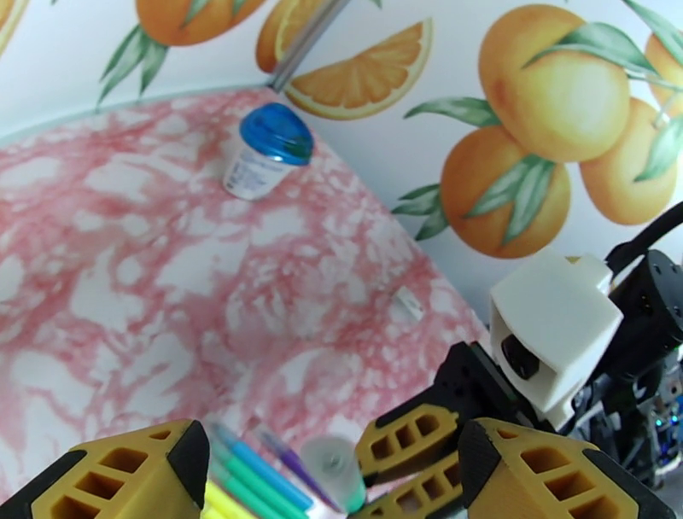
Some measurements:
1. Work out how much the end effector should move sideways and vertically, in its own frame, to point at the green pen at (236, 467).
left by 8.5 cm and down by 18.8 cm
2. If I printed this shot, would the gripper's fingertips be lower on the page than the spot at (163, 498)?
no
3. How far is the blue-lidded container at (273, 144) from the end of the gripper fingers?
around 35.4 cm
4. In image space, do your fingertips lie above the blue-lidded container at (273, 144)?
no
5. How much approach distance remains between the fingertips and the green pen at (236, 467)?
around 9.6 cm
